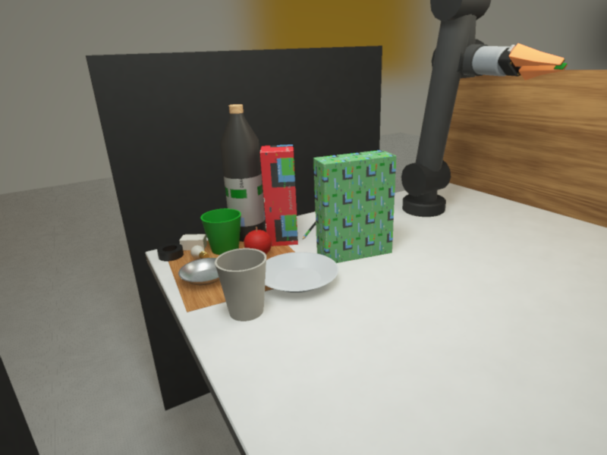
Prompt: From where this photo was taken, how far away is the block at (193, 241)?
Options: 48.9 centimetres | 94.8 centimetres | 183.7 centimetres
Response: 94.8 centimetres

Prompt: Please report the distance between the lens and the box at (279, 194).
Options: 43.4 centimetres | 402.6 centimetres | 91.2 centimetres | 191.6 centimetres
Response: 91.2 centimetres

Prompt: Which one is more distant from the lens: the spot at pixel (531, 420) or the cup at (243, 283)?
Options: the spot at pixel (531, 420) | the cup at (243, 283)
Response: the cup at (243, 283)

